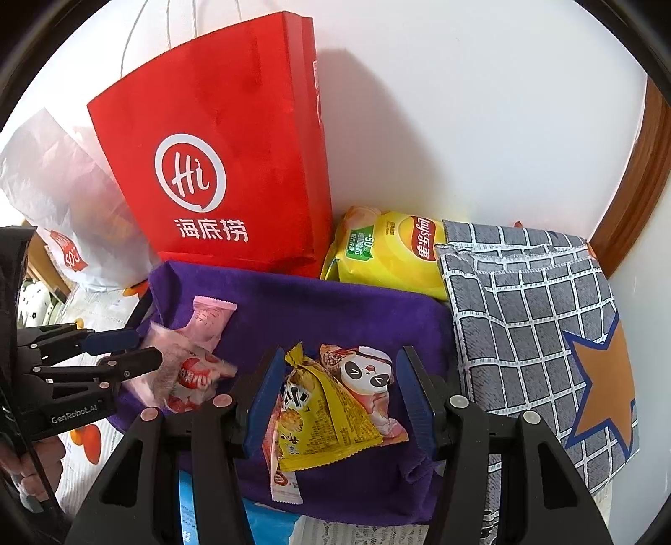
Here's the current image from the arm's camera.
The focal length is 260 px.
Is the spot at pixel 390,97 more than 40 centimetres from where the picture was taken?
No
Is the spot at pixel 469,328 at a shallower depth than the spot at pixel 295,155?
No
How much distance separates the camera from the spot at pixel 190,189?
20 centimetres
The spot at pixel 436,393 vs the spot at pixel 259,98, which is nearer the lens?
The spot at pixel 436,393
